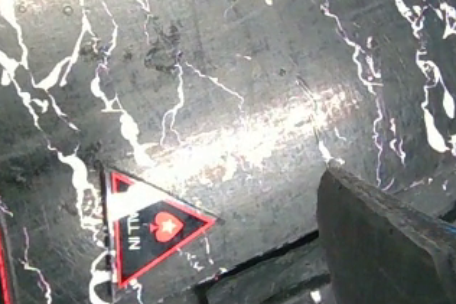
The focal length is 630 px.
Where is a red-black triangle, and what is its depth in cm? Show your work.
Position in the image: (155, 221)
Edges: (110, 171), (170, 256)
Apparent size = √((170 − 110)² + (256 − 171)²) = 104 px
True size ≈ 5.3 cm
Distance from the camera = focal length × true size ÷ apparent size = 630 × 5.3 ÷ 104 = 32.1 cm
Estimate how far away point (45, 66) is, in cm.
31.1
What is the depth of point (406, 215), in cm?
10.9
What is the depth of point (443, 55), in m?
0.352
